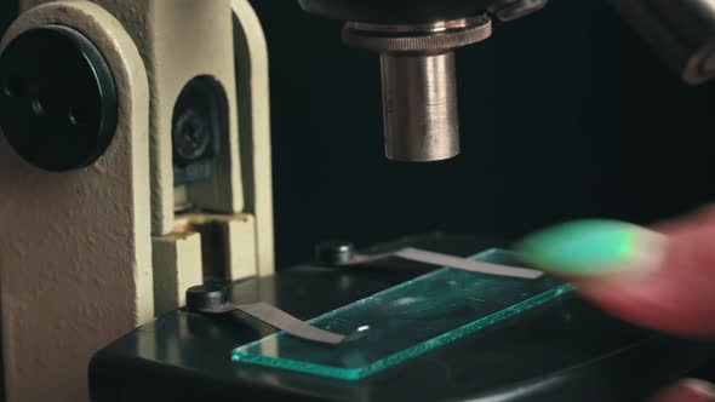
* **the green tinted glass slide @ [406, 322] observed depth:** 35.9 centimetres.
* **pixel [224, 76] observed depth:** 39.7 centimetres.
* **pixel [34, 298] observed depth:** 39.4 centimetres.
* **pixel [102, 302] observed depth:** 38.5 centimetres.
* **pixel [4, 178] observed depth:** 39.2 centimetres.
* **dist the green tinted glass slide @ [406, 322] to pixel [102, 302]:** 6.2 centimetres.
